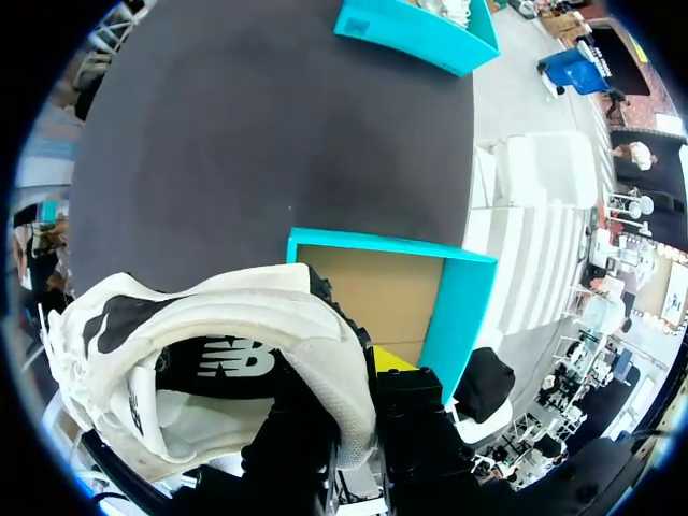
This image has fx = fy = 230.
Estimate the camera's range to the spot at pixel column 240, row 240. Roughly 33.2 centimetres from the viewpoint.
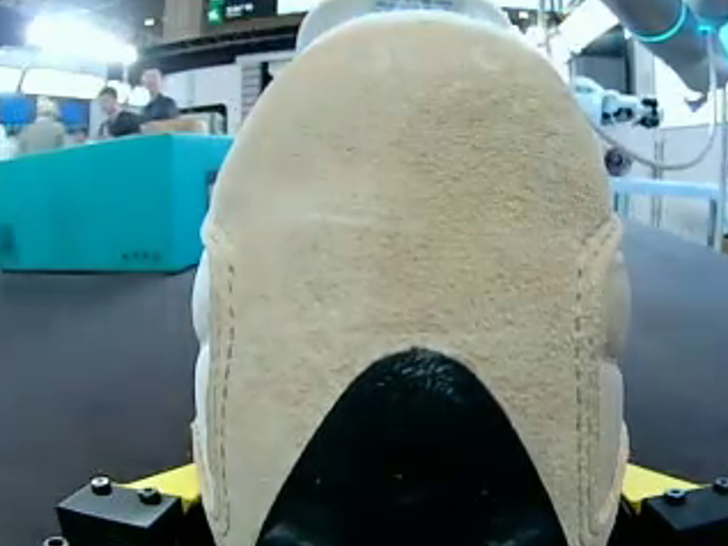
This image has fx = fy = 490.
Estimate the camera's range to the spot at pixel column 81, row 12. Roughly 586.9 centimetres from the viewpoint.
